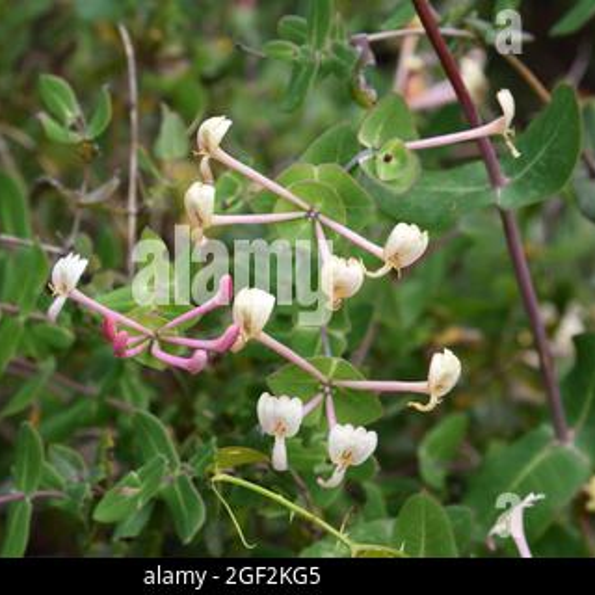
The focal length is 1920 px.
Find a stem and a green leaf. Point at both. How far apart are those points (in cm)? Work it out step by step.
Stem: at (132, 145), depth ≈ 47.9 cm
Green leaf: at (473, 181), depth ≈ 44.8 cm
Gap in the image plane ≈ 8.2 cm
Depth gap = 47.9 - 44.8 = 3.1 cm
Total distance = √(gap in the image plane² + depth gap²) = √(8.2² + 3.1²) = 8.8 cm
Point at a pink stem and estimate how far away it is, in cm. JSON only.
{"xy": [259, 218], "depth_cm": 39.9}
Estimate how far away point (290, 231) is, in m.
0.41
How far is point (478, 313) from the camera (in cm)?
56.4
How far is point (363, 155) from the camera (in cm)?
42.3
